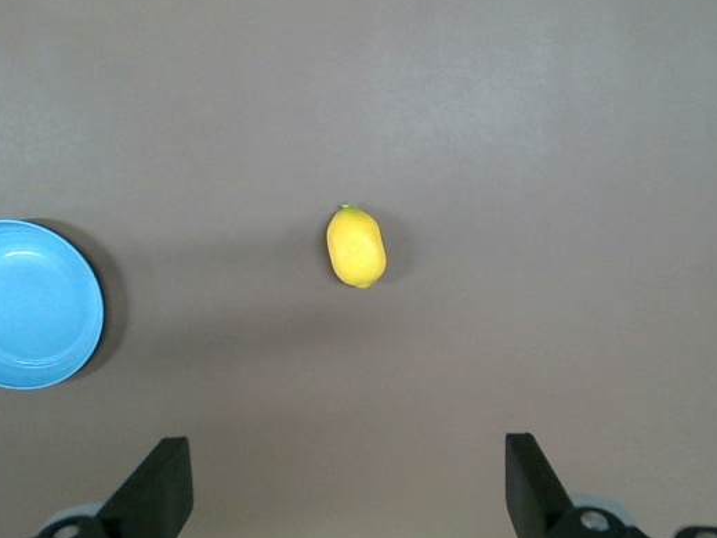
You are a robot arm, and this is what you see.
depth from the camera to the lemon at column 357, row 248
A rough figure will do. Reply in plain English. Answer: The lemon at column 357, row 248 appears at a camera distance of 22 inches.
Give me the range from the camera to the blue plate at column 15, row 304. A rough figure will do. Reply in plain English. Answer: In camera coordinates, the blue plate at column 15, row 304 has a depth of 25 inches.
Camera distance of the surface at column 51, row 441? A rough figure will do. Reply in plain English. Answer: The depth of the surface at column 51, row 441 is 27 inches.
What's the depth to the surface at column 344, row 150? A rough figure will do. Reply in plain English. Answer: The surface at column 344, row 150 appears at a camera distance of 23 inches.
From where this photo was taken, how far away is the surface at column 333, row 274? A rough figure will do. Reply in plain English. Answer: The image puts the surface at column 333, row 274 at a depth of 24 inches.
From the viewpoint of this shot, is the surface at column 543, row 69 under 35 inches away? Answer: Yes
